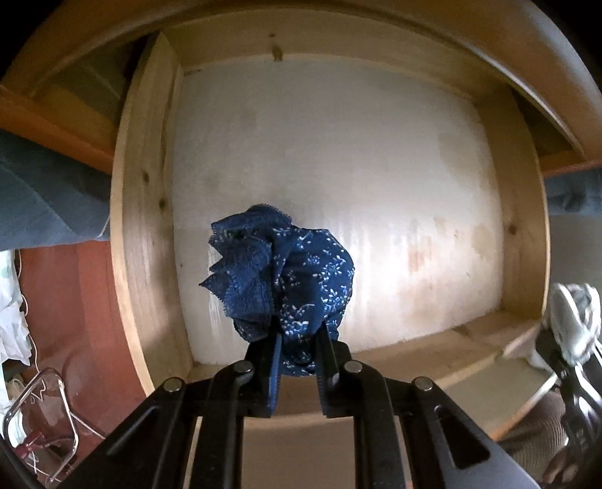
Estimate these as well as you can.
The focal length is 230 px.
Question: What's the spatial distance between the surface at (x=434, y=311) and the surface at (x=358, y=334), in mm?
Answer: 80 millimetres

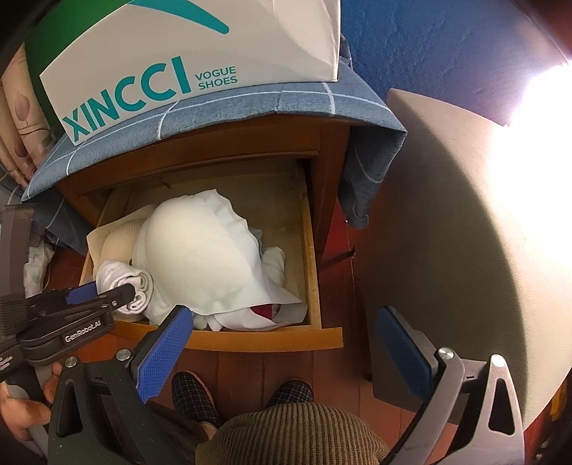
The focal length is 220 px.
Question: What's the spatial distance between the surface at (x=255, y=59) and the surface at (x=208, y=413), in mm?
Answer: 599 millimetres

